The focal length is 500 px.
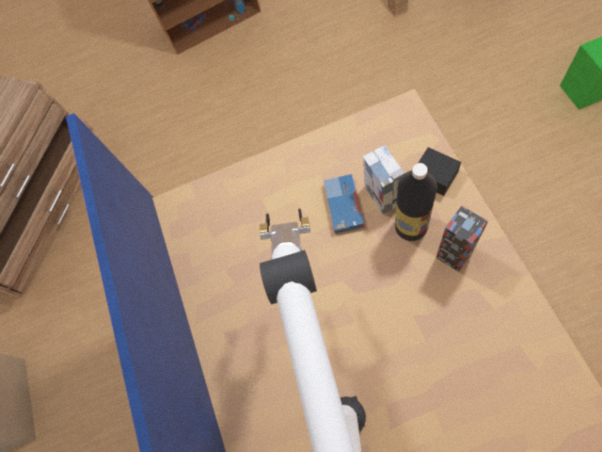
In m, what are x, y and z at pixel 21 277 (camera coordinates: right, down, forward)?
(-1.337, 0.245, 2.368)

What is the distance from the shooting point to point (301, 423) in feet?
3.891

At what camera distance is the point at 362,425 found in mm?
1067

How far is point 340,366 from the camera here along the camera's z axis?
122.3cm

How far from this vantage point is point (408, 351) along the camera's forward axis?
47.78 inches

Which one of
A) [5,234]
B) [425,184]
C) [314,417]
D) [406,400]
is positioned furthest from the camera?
[5,234]

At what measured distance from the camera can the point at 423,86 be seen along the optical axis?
2.559 metres

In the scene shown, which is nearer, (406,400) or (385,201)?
(406,400)

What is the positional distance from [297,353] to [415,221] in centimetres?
62.7

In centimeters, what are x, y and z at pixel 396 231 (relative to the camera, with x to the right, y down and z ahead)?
(25.6, 1.4, 133.1)

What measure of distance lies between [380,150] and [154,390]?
2.495ft

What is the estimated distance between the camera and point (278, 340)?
127.1cm

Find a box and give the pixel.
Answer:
[382,178]

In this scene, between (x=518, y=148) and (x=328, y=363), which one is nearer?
(x=328, y=363)

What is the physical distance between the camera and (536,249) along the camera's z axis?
2.150 metres

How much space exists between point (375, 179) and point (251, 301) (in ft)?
1.501

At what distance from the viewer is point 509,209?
7.340ft

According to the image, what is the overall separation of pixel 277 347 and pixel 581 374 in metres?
0.718
